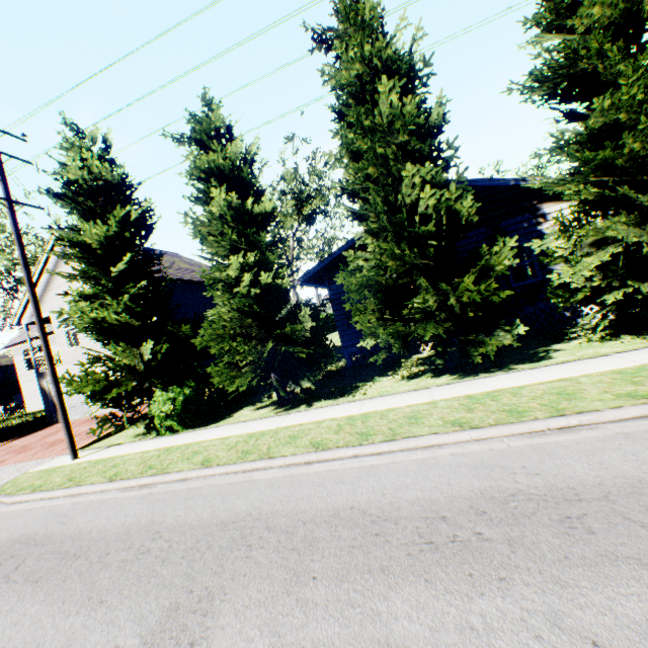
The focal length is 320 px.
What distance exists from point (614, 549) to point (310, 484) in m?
3.66

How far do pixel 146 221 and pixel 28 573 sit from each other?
11646 millimetres

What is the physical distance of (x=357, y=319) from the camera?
10531 millimetres

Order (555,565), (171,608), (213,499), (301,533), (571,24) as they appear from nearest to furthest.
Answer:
(555,565) < (171,608) < (301,533) < (213,499) < (571,24)

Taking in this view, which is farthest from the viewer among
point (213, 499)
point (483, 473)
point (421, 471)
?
point (213, 499)

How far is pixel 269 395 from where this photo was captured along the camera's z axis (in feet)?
36.2

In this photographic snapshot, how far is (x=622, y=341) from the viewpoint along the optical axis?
27.4ft

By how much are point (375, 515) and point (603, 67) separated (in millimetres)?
10811

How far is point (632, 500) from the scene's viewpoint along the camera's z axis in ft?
10.3

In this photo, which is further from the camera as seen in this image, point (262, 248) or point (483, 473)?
point (262, 248)

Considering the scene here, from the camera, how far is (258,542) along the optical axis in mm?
3996

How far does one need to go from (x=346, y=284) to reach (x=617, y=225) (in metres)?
6.63

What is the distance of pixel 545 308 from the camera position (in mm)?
12227

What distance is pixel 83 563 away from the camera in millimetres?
4535

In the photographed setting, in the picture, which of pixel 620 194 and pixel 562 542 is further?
pixel 620 194

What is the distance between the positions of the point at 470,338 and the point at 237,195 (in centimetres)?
819

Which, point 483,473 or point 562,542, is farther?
point 483,473

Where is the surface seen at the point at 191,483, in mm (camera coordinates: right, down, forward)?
(-2636, 3182, 6465)

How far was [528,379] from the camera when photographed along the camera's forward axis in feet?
23.4

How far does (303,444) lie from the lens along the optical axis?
6.66 meters

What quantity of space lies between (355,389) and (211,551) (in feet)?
23.8

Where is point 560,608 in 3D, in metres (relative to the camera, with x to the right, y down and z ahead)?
(1.69, 2.04, 2.32)

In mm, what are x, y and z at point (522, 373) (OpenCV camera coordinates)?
(4711, 1163, 7672)
